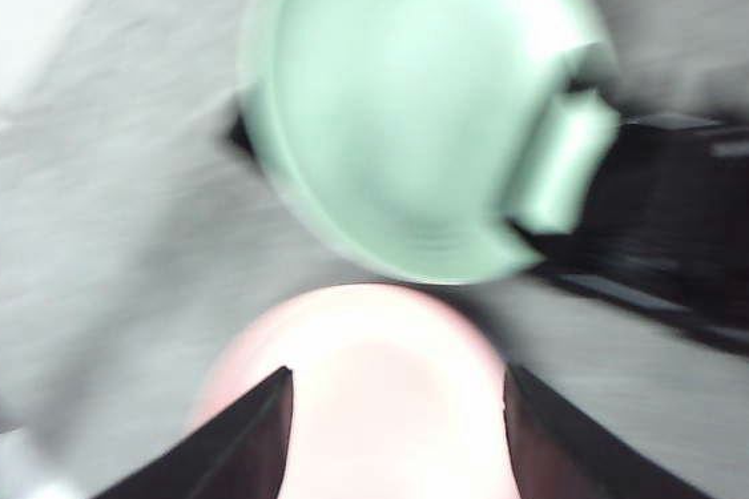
- the green plate at pixel <425, 97> lateral offset from jaws: Right 0.016 m
- the pink plate at pixel <373, 417> lateral position vs fingertips: Left 0.014 m
- Vertical gripper aim correction toward the pink plate at pixel <373, 417> (wrist cam): Down
- the green plate at pixel <425, 97> vertical misalignment, end effector frame: Up 0.026 m
- measured depth of the pink plate at pixel <373, 417>: 0.360 m
